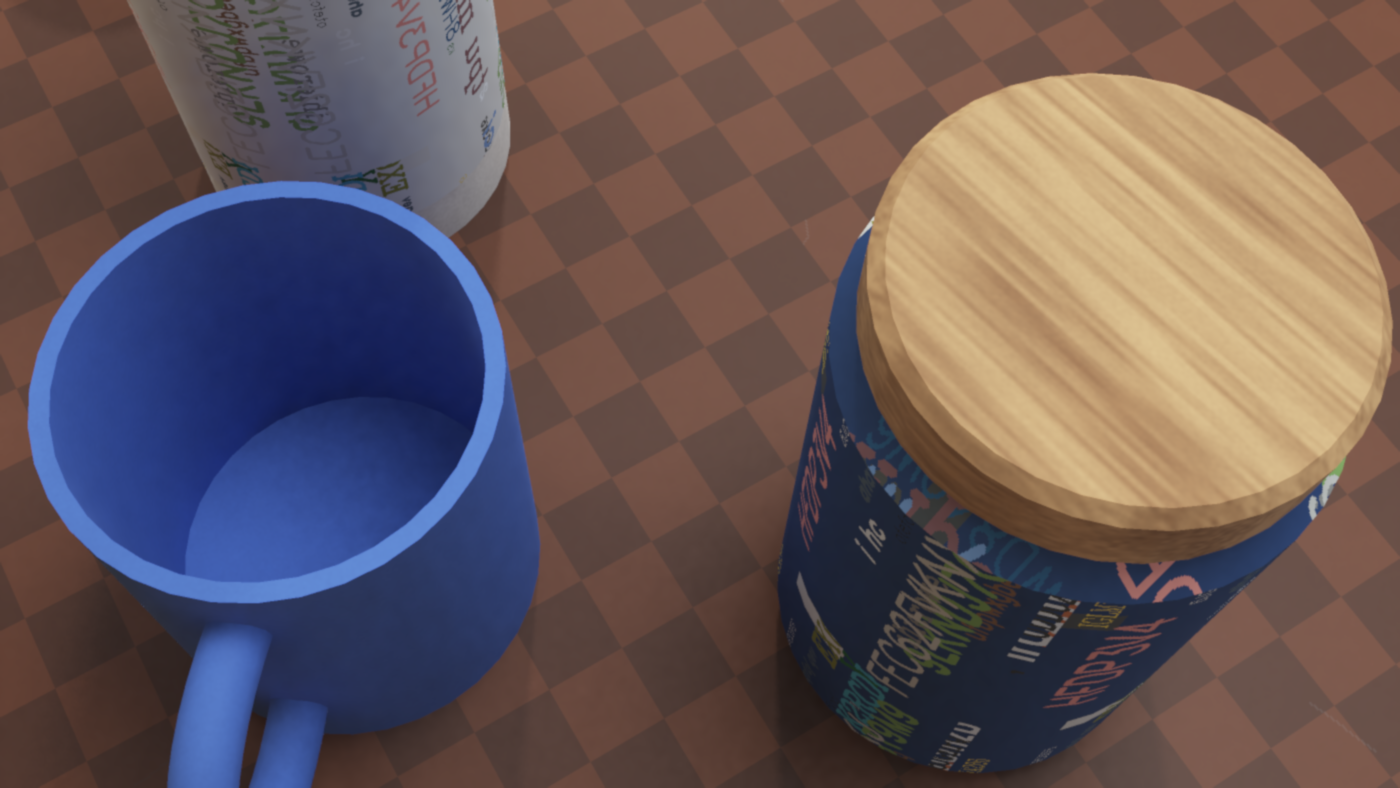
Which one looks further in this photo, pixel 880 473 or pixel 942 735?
pixel 942 735

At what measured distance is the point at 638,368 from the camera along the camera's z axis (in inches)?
12.42

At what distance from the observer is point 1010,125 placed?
195 mm

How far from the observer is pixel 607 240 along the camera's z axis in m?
0.33

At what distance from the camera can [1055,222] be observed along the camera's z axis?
18.9cm

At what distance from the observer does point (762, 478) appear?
30.5cm

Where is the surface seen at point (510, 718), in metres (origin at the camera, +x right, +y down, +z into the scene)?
(-0.035, 0.060, 0.283)

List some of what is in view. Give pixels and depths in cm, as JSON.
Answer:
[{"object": "jar", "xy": [1069, 411], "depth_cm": 17.8}]

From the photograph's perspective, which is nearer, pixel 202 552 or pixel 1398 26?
pixel 202 552

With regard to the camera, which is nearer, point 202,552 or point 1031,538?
point 1031,538

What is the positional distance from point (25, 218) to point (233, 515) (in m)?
0.09

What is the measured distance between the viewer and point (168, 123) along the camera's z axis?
0.34 metres

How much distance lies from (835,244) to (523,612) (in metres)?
0.10

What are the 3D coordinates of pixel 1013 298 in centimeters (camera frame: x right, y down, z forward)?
(3.8, -1.1, 18.4)

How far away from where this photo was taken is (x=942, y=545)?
19.1 cm

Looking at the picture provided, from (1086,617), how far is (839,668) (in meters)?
0.07

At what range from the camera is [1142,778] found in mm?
281
